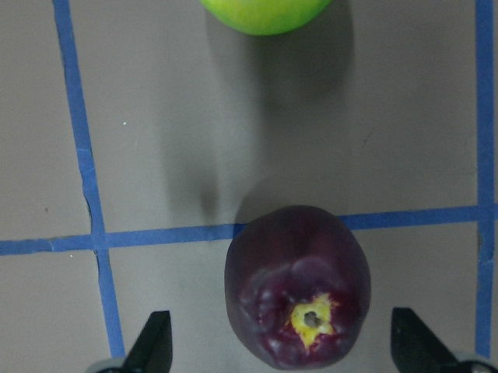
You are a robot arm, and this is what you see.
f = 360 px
Question: The apple at (298, 272): lateral and vertical shift needed to align the TCP? No need to be exact.
Answer: right: 1 cm; up: 2 cm

